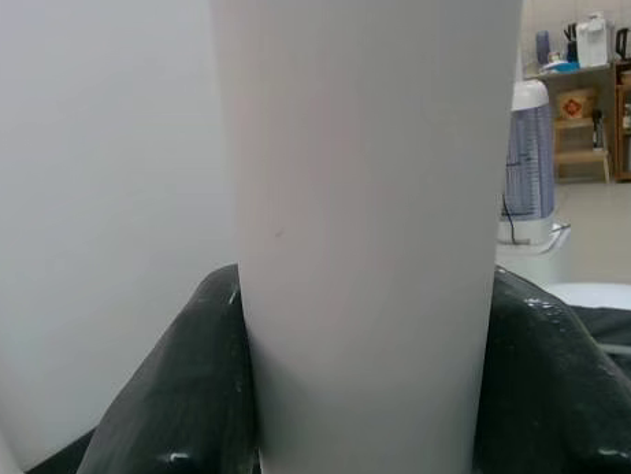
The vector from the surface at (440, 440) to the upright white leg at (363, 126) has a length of 4 cm.
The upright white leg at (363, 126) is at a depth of 6 cm.
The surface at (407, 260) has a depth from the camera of 6 cm.
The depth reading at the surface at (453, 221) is 6 cm.
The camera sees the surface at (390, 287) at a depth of 6 cm.
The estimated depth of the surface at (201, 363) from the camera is 6 cm.
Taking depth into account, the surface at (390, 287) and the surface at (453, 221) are 1 cm apart.
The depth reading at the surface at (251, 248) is 7 cm.
